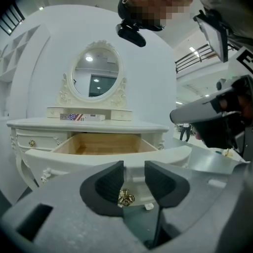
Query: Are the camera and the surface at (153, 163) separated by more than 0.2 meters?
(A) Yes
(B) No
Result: (B)
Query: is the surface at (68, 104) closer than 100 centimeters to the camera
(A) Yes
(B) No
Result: (A)
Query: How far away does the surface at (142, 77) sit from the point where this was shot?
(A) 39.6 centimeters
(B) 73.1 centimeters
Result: (B)
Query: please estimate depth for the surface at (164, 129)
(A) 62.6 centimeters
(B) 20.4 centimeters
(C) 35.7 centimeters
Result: (C)
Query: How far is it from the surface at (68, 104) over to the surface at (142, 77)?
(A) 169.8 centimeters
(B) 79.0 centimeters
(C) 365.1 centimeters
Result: (B)
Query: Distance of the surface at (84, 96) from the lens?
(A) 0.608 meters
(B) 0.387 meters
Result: (A)
